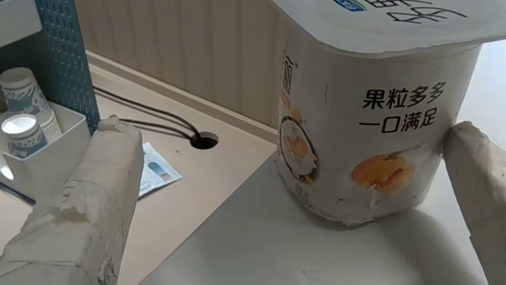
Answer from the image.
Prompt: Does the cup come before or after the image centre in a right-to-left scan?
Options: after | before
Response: after

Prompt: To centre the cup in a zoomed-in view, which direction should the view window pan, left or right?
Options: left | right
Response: left

